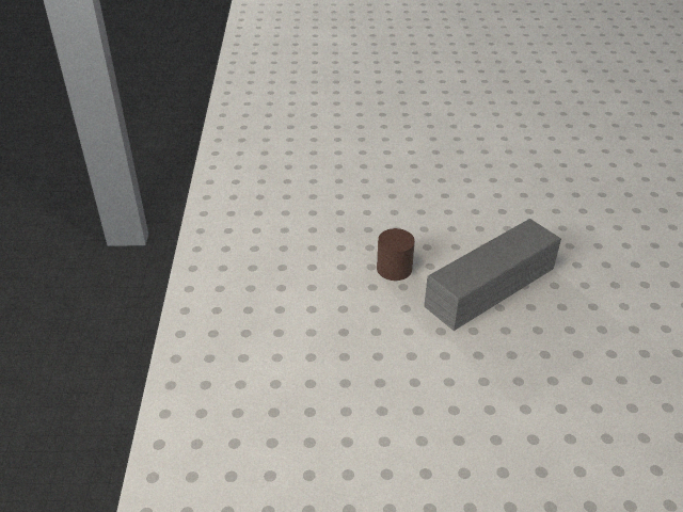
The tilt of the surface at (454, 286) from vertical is 89°.
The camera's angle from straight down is 49°.
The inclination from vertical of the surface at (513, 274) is 0°.
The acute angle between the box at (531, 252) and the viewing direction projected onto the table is 52°.
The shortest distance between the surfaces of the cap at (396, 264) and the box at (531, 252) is 1.3 in.
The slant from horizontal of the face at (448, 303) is 90°.
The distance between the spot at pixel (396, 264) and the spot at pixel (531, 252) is 4.3 in.
